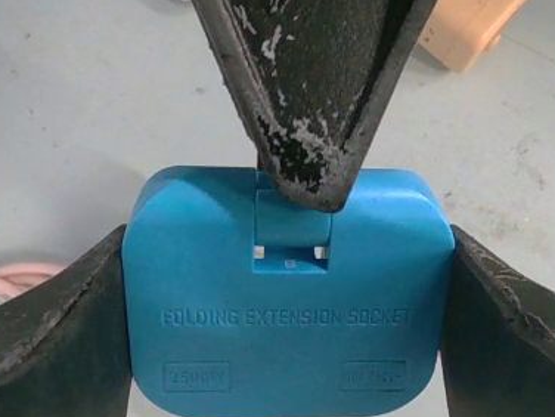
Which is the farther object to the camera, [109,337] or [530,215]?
[530,215]

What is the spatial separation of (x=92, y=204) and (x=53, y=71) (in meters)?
0.101

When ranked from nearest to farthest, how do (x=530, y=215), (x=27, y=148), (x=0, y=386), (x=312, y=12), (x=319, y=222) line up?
(x=0, y=386) < (x=312, y=12) < (x=319, y=222) < (x=530, y=215) < (x=27, y=148)

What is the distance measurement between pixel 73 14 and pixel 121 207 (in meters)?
0.147

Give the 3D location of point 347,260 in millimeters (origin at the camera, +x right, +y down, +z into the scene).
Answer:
(14, 10, 123)

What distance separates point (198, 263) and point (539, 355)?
0.212ft

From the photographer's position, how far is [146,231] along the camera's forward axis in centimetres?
12.0

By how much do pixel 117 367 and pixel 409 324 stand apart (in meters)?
0.057

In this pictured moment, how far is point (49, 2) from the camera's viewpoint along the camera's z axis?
453mm

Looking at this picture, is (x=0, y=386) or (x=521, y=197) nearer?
(x=0, y=386)

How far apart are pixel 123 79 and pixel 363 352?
1.145ft

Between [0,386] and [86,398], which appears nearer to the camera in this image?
[0,386]

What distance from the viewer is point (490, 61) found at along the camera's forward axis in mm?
403

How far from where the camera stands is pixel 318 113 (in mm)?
103

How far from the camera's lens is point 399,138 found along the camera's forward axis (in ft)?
1.324

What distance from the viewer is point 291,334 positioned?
0.423 ft

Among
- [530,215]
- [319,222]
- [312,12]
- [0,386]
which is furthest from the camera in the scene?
[530,215]

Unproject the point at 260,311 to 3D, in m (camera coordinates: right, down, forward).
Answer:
(-0.003, 0.020, 0.127)

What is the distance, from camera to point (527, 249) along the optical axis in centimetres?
38.2

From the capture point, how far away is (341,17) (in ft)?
0.323

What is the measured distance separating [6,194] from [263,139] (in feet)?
1.232

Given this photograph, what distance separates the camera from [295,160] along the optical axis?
10.5 centimetres

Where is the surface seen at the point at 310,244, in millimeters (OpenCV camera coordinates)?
(7, 7, 123)
